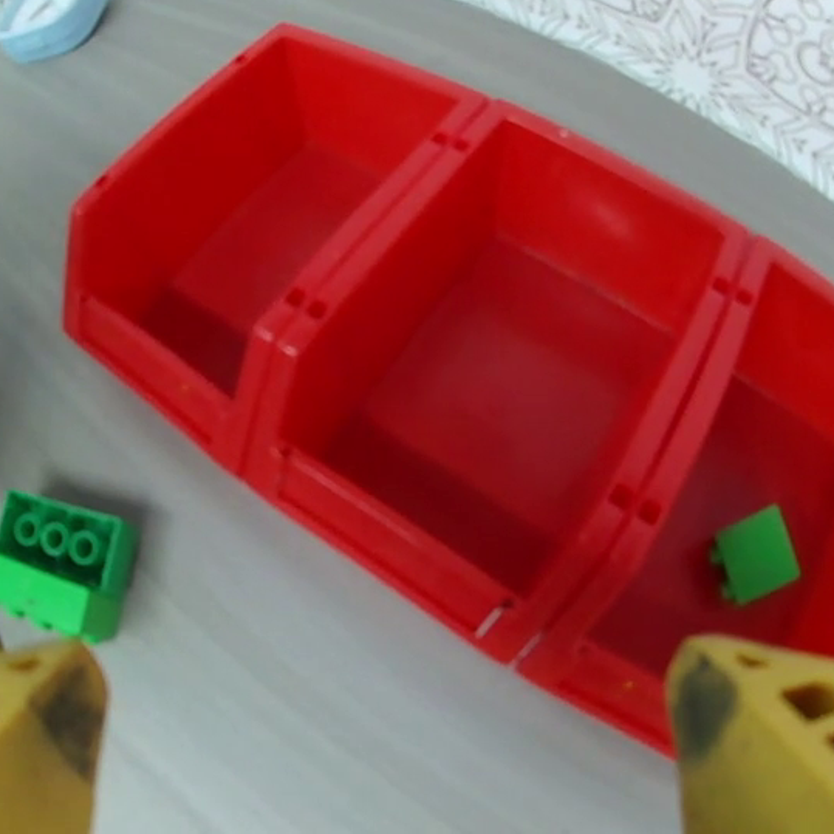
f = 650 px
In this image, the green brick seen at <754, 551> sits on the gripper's right.
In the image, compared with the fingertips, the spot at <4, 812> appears lower.
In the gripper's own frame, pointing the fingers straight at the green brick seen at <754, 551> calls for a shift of 13.8 centimeters to the right and 7.9 centimeters down.
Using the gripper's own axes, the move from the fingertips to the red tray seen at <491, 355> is 4.0 centimeters to the right, 4.2 centimeters down and 20.0 centimeters forward.
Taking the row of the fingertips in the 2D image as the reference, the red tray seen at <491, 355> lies above it.
